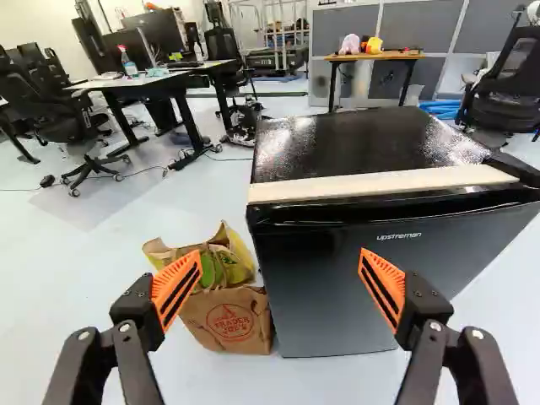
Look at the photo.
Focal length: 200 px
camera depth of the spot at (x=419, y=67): 2.4 m
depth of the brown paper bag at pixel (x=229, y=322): 0.8 m
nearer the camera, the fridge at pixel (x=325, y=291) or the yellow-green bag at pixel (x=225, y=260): the fridge
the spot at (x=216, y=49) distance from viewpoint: 2.2 m
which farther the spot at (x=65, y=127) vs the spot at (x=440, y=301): the spot at (x=65, y=127)
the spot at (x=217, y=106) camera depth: 3.8 m
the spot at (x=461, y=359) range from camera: 0.1 m
